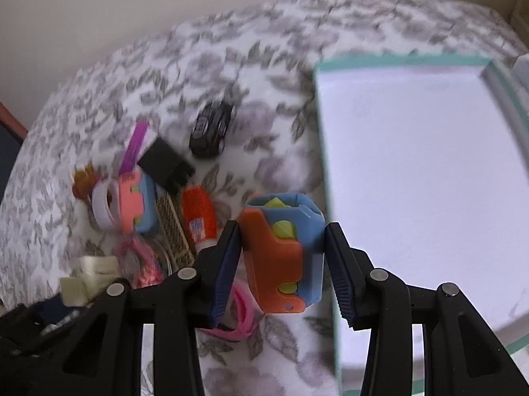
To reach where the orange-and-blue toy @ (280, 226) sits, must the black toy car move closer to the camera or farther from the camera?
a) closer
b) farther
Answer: a
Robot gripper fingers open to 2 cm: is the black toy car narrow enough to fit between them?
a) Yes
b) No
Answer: b
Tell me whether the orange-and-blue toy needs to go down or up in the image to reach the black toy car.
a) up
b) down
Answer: a
